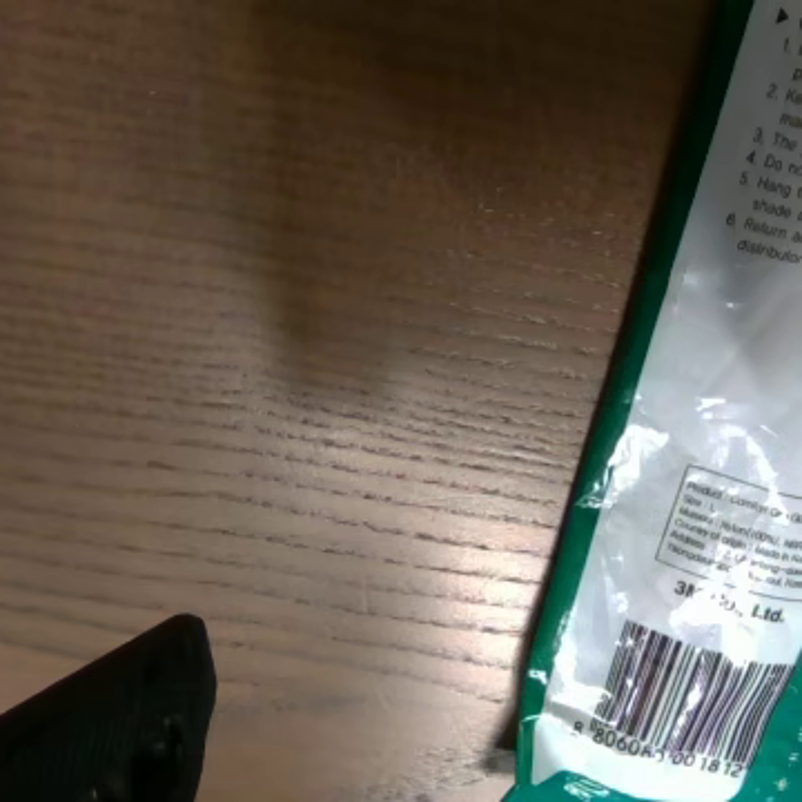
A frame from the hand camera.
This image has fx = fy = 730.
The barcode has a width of 36mm.
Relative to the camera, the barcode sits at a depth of 158mm.
